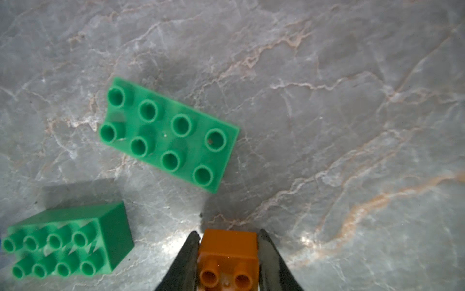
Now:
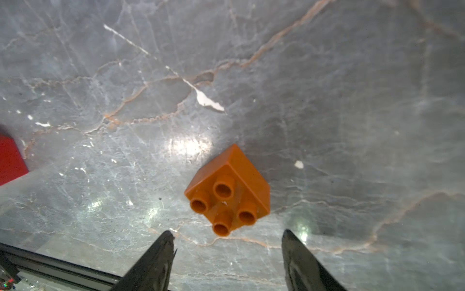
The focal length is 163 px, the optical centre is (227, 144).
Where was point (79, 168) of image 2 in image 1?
out of view
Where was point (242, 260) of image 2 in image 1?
out of view
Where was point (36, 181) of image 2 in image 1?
out of view
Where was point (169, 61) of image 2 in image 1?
out of view
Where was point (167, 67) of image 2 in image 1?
out of view
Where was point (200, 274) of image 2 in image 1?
out of view
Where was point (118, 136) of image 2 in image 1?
out of view
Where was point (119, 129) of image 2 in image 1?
out of view
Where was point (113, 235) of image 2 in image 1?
out of view
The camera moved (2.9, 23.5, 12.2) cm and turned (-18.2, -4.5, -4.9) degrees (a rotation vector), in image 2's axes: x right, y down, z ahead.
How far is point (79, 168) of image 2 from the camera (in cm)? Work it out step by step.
Same point in image 1: out of view, so can't triangulate
Estimated depth ≈ 12.5 cm
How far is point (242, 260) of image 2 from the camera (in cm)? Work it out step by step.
Same point in image 1: out of view, so can't triangulate
Estimated depth ≈ 12.5 cm
